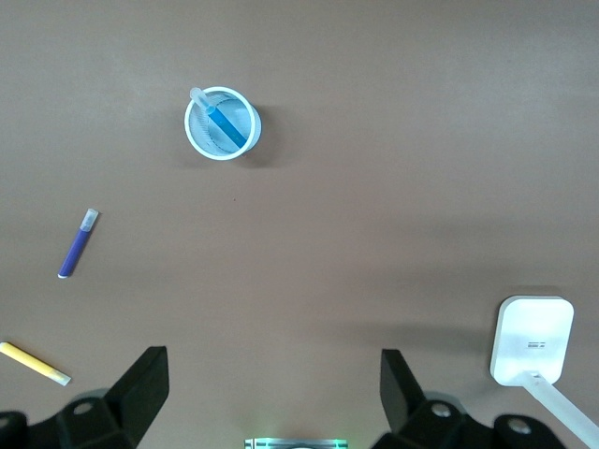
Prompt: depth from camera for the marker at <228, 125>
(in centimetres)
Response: Approximately 49.0 centimetres.

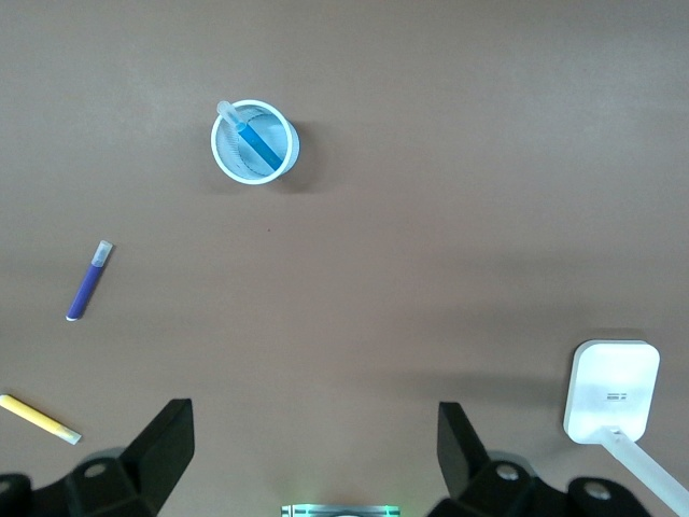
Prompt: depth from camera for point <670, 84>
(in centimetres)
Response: Approximately 53.2 centimetres.

